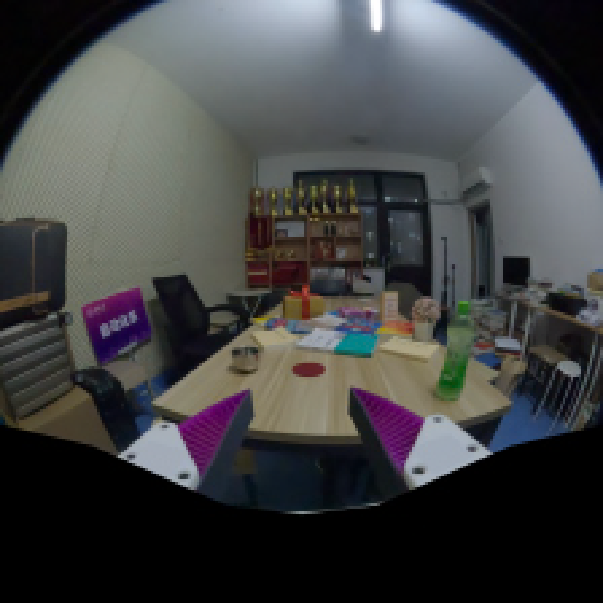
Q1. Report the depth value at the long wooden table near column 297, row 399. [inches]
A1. 19.4 inches.

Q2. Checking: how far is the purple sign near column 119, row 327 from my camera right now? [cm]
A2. 128.0 centimeters or so.

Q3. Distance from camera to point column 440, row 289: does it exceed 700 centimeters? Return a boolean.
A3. false

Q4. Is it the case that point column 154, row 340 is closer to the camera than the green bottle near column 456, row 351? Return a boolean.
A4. false

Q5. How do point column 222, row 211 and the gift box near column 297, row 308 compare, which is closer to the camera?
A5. The nearer one is the gift box near column 297, row 308.

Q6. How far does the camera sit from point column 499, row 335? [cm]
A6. It's 179.4 centimeters away.

